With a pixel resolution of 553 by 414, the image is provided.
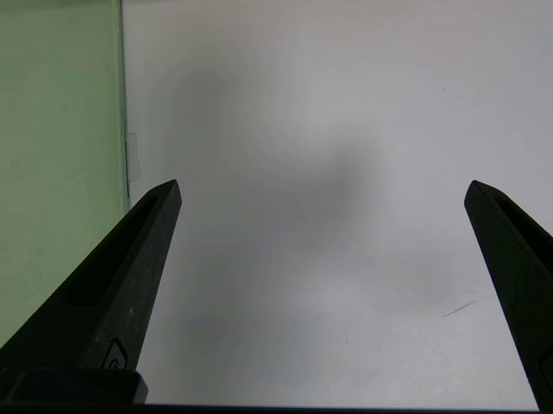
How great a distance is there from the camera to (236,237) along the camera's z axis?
0.234m

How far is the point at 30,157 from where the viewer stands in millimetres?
247

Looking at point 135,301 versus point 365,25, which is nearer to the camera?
point 135,301

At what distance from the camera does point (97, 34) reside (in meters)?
0.247

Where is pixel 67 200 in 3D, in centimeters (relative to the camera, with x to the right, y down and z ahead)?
(-13.4, -0.4, 24.4)

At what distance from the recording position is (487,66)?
22.3 centimetres

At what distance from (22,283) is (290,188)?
7.21 inches

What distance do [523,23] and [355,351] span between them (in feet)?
0.741

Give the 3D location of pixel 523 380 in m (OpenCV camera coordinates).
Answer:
(0.146, 0.103, 0.213)

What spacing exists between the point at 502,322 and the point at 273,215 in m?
0.151

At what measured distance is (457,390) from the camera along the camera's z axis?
216 millimetres

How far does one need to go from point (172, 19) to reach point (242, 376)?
23.1 centimetres

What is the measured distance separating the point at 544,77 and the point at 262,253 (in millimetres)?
202

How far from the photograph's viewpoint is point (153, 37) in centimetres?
24.5

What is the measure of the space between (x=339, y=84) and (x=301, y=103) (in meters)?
0.026

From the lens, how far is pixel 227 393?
0.756 feet

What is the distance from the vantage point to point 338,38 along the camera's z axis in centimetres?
23.3

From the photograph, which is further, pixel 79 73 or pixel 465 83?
pixel 79 73

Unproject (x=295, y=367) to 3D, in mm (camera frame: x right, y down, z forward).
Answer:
(12, 98, 227)

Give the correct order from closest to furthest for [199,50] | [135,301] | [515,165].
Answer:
1. [135,301]
2. [515,165]
3. [199,50]

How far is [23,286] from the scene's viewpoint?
0.244 meters

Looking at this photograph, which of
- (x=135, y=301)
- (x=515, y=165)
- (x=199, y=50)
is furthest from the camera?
(x=199, y=50)
